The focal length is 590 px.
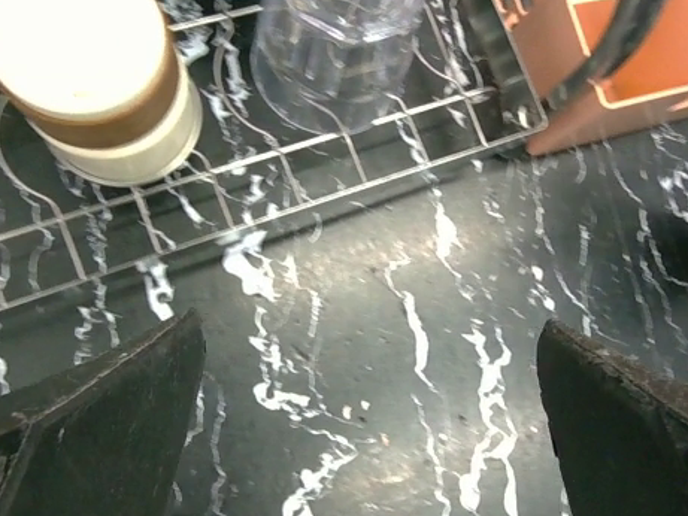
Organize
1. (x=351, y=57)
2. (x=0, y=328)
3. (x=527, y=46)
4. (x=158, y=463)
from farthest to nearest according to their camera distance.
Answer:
(x=527, y=46) > (x=0, y=328) > (x=351, y=57) > (x=158, y=463)

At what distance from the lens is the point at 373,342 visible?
36.0 cm

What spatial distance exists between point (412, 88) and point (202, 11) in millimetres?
142

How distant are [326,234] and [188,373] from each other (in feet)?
0.75

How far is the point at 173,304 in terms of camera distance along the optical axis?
344 millimetres

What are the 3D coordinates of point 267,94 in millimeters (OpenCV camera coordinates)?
(-40, -87, 313)

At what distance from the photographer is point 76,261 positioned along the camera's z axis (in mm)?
338

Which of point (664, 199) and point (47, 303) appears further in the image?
point (664, 199)

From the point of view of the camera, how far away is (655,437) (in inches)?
3.25

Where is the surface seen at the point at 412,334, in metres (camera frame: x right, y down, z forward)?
(0.043, 0.048, 0.364)

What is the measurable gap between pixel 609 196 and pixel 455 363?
0.16 meters

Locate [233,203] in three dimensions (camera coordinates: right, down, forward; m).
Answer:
(-0.066, -0.033, 0.358)

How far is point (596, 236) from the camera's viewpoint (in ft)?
1.29

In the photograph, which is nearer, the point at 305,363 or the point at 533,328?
the point at 305,363

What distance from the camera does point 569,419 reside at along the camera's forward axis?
0.12 m

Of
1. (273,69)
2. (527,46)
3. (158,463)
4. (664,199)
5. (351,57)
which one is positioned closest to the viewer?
(158,463)

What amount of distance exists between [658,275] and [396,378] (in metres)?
0.20

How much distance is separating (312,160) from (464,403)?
18.0 centimetres

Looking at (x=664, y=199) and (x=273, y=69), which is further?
(x=664, y=199)

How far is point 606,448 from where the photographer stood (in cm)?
10.0

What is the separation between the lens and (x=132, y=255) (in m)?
0.34

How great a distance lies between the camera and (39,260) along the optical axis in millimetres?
336

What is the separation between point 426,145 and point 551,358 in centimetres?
26.8
